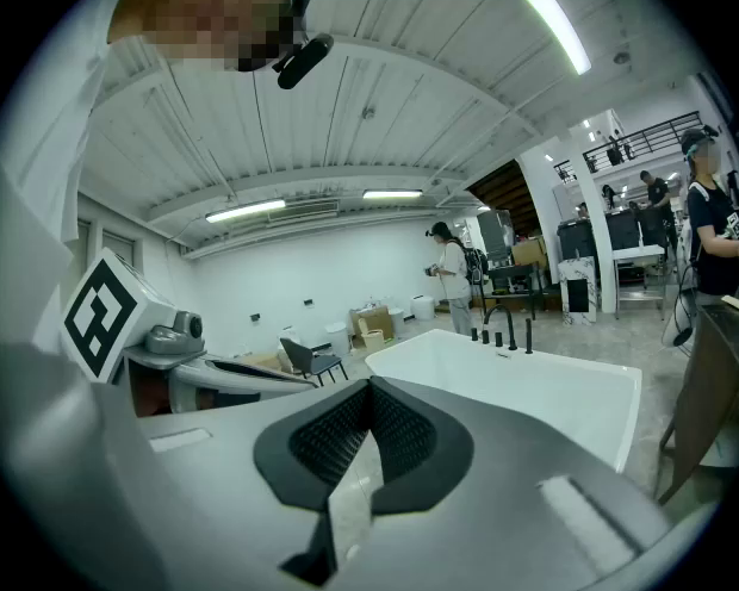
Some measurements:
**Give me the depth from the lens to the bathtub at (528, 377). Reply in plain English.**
The distance between the lens and the bathtub at (528, 377) is 0.74 meters.

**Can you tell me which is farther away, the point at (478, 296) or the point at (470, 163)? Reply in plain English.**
Depth comparison of the point at (478, 296) and the point at (470, 163): the farther is the point at (478, 296).

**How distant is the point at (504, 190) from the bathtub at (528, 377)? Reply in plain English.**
The estimated distance from the point at (504, 190) to the bathtub at (528, 377) is 4.32 meters.

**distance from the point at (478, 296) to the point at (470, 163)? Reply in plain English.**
The real-world distance between the point at (478, 296) and the point at (470, 163) is approximately 2.83 meters.

